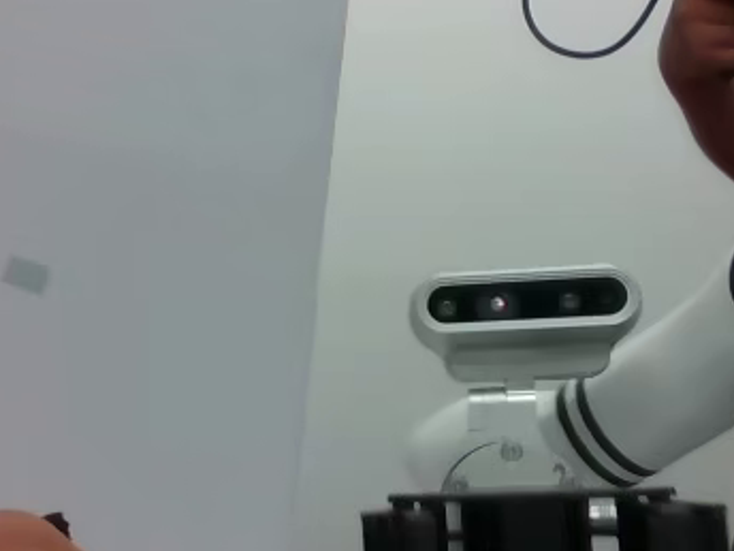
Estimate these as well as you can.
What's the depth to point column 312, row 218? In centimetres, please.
About 88.1 cm from the camera.
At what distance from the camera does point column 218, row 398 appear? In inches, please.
It's 34.5 in away.
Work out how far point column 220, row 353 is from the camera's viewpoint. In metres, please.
Point column 220, row 353 sits about 0.876 m away.
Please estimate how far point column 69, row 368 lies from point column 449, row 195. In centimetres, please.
Around 110.5 cm, point to point.
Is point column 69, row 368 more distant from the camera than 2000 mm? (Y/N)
N
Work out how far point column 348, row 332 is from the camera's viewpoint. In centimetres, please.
206.7 cm, roughly.
